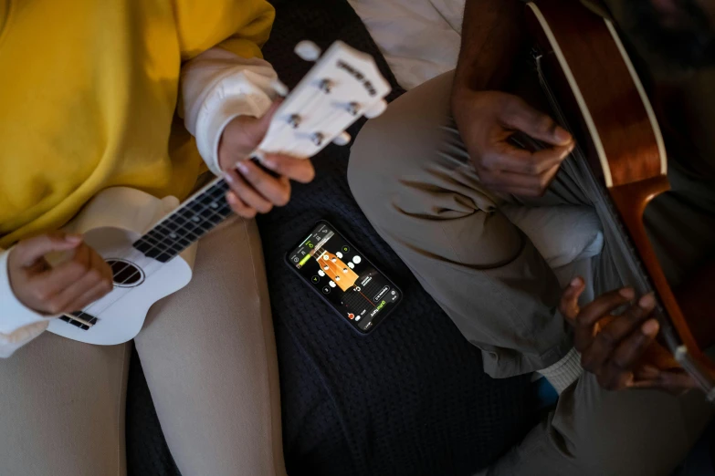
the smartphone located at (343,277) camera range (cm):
96.7
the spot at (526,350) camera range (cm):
90.3
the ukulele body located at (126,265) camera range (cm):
79.0
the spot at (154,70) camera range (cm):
77.5
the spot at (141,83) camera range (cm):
76.5
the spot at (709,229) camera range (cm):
78.9
